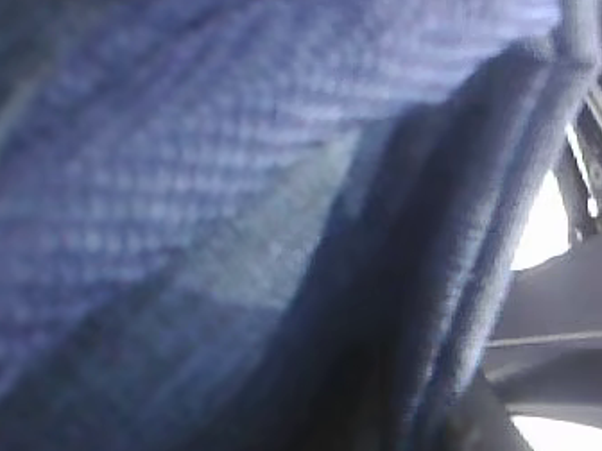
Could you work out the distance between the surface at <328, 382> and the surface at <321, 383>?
~1 millimeter.
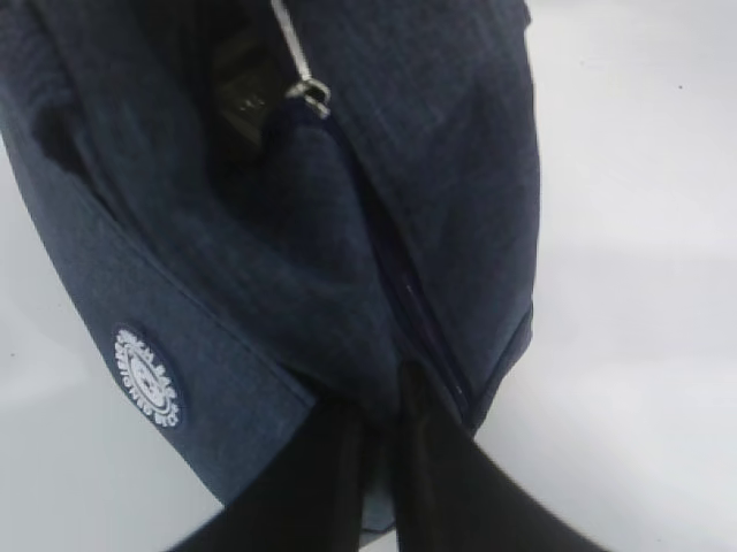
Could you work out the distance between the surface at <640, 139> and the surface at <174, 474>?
~291 millimeters.
